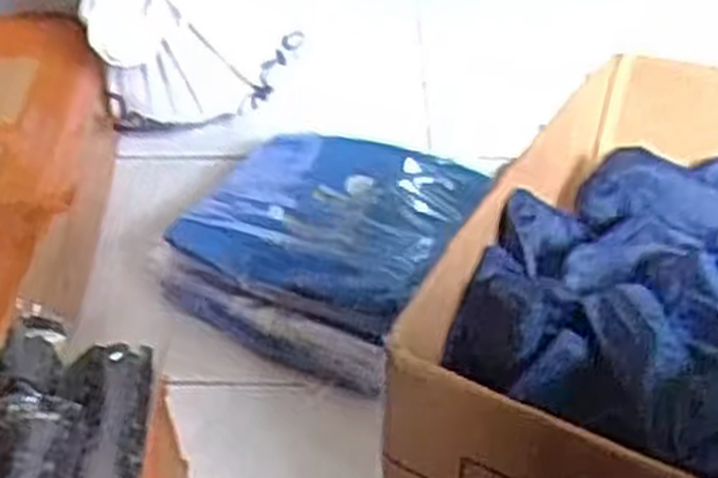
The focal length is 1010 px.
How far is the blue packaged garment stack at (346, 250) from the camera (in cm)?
105.7
